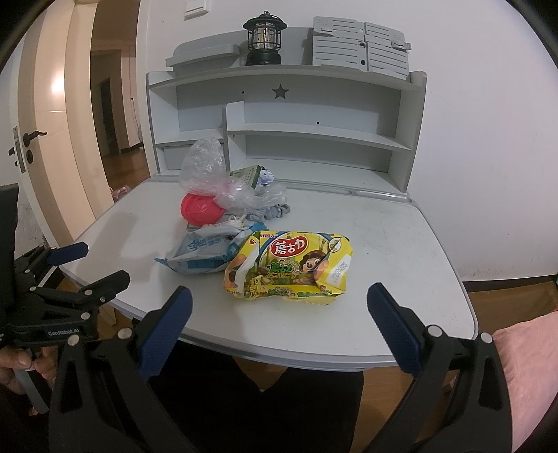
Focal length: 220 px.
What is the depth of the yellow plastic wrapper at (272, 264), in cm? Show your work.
True span ≈ 15.0 cm
Endpoints: (230, 262), (347, 270)
Apparent span = √((347 − 230)² + (270 − 262)²) = 117 px
Distance from the camera = focal length × true span ÷ apparent span = 220 × 15.0 ÷ 117 = 28.2 cm
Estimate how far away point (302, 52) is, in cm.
45.7
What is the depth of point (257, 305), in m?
0.25
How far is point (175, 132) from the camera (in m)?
0.63
